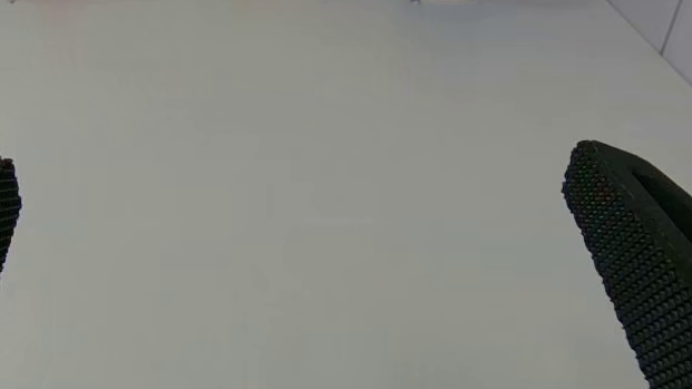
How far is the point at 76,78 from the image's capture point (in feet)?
1.395

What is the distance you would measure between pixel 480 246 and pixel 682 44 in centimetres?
21.8

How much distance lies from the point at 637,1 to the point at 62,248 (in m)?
0.397

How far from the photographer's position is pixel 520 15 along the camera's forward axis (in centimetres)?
52.0

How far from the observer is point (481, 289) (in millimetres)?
306

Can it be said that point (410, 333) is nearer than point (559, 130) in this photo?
Yes

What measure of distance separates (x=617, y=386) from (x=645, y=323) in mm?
181

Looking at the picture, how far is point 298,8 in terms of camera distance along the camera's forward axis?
1.689ft

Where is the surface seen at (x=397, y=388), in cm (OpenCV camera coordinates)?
(1.7, 6.9, 26.4)

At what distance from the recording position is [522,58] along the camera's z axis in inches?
18.46

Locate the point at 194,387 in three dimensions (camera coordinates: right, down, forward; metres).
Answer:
(-0.055, 0.070, 0.256)

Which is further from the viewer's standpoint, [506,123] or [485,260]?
[506,123]

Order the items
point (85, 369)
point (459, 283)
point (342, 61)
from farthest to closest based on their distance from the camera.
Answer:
point (342, 61)
point (459, 283)
point (85, 369)

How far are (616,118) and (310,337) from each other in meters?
0.232

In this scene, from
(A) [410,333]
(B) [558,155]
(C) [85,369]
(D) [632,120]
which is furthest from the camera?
(D) [632,120]

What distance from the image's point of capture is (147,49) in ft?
1.501

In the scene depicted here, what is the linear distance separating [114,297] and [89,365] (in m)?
0.036

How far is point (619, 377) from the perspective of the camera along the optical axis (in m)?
0.276

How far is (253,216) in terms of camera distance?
334 mm

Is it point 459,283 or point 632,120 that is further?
point 632,120

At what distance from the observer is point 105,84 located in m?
0.422

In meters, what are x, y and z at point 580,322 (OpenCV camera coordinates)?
(0.088, 0.050, 0.296)

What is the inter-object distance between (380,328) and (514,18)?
304mm
